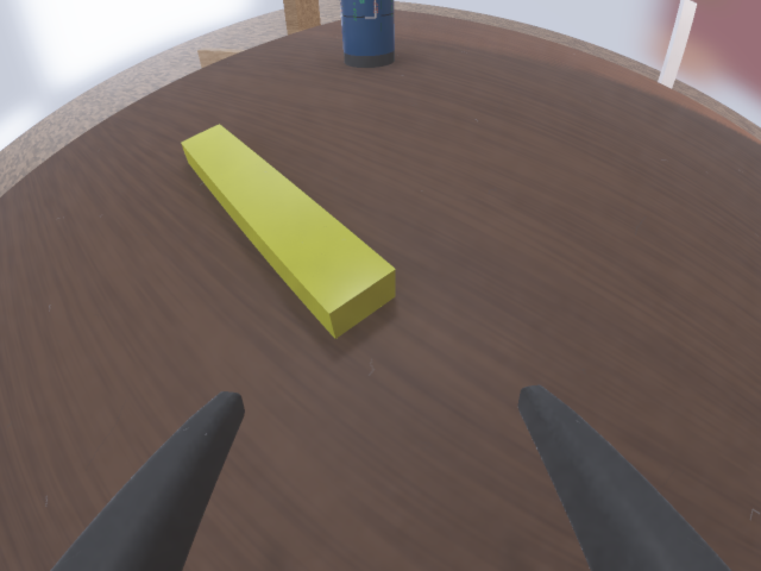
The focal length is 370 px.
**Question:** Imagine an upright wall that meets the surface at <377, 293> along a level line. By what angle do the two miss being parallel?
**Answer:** approximately 0°

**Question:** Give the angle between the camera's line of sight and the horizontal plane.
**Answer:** approximately 51°

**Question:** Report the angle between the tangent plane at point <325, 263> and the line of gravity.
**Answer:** approximately 90°

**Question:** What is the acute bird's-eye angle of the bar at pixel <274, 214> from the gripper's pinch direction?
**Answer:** approximately 51°

